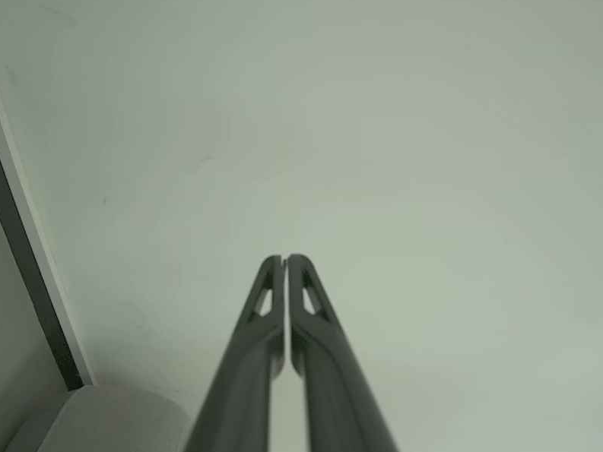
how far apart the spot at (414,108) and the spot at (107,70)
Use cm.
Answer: approx 45 centimeters
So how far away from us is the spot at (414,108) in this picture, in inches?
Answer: 22 inches or so.
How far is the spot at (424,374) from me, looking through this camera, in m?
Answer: Estimated at 0.82 meters.
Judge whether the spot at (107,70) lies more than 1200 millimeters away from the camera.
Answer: No
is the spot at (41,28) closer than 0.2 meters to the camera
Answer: No
